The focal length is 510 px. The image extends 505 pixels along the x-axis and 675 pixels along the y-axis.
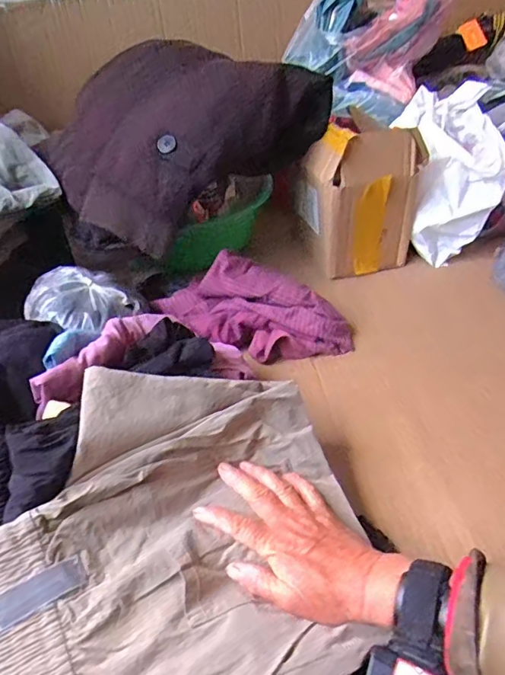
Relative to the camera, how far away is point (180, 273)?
802 millimetres

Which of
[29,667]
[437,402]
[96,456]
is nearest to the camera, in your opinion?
[29,667]

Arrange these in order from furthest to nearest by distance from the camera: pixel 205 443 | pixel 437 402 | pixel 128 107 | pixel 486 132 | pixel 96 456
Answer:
pixel 486 132 > pixel 128 107 > pixel 437 402 > pixel 205 443 > pixel 96 456

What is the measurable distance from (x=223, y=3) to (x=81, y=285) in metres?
0.892

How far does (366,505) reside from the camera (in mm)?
516

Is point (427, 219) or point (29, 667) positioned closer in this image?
point (29, 667)

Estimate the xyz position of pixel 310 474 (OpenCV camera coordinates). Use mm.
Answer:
(54, 127, 475)

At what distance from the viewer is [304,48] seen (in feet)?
3.330

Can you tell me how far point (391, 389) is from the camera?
654mm

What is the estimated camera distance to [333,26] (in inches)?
37.92

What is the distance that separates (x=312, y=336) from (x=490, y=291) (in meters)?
0.312

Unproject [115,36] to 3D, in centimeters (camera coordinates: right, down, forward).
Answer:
(-31.5, -69.4, 117.8)

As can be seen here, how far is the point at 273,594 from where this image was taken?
0.373m

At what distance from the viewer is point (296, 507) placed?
1.404 feet

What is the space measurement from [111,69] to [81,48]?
19.12 inches

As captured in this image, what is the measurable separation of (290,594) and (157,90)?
0.662 m

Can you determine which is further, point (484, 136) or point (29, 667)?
point (484, 136)

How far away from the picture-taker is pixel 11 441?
0.383 m

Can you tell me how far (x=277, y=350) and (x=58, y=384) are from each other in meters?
0.303

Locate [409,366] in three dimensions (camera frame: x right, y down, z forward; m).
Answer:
(0.211, 0.039, 0.686)

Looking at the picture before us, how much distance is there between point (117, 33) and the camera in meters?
1.176

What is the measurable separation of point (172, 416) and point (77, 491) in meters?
0.095
